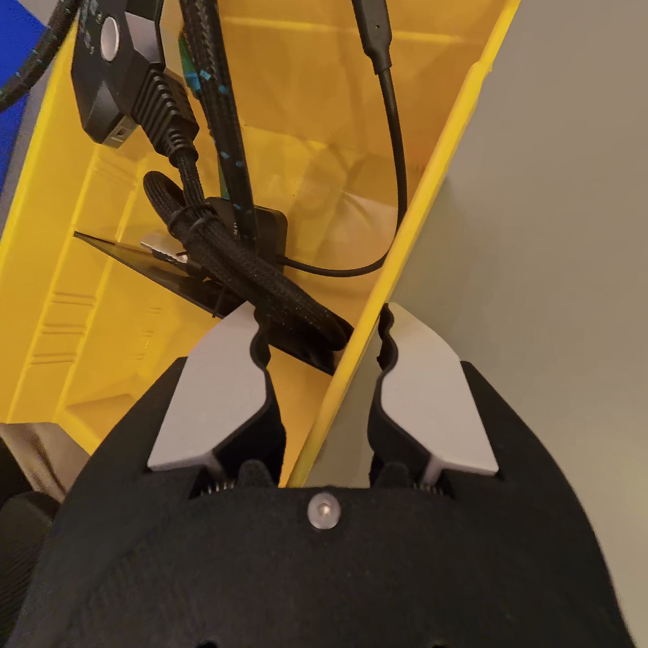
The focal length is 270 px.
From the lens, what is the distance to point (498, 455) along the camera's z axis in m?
0.06

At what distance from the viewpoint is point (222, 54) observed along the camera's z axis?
8.1cm

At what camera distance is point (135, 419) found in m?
0.07

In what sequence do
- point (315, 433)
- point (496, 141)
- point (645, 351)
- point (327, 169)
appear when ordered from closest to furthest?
point (315, 433)
point (645, 351)
point (496, 141)
point (327, 169)

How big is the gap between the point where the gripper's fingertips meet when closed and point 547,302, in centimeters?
12.7

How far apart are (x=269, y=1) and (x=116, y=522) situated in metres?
0.20

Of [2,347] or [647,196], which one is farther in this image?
[2,347]

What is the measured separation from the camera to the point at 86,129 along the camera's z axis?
125 millimetres

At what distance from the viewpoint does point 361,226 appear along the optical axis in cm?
19.0

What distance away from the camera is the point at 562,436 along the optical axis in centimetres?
14.9

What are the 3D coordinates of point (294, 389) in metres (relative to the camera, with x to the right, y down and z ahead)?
(-0.022, 0.049, 0.201)

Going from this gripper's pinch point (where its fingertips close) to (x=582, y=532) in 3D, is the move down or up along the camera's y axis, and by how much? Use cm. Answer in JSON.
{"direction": "down", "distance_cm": 4.9}

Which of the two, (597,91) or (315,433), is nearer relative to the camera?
(315,433)

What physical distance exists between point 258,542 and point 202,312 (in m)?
0.21

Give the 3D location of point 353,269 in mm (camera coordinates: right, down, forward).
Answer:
(19, -35, 173)

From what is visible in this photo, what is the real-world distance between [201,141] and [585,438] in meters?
0.32

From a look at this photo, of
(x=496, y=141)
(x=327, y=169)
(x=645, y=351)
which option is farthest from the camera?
(x=327, y=169)

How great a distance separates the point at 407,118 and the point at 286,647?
197mm

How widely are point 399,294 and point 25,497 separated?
319 mm

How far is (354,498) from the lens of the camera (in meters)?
0.05

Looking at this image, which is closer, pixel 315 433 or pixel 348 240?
pixel 315 433

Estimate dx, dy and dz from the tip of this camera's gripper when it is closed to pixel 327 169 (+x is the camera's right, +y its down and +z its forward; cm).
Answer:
(0.2, -10.3, 5.6)

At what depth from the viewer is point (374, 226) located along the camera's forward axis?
18.7 centimetres

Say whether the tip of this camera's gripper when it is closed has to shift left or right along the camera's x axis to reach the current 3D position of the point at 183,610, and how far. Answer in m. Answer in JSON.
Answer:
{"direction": "left", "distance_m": 0.020}

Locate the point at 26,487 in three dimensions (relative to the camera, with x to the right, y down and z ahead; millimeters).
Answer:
(-322, 176, 294)

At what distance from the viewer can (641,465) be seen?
0.453 ft

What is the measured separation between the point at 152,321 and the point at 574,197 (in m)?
0.31
